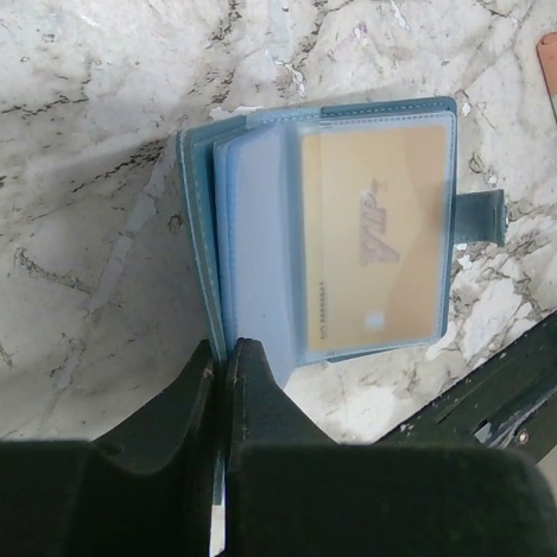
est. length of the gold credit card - 0.084 metres
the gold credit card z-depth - 0.184 metres
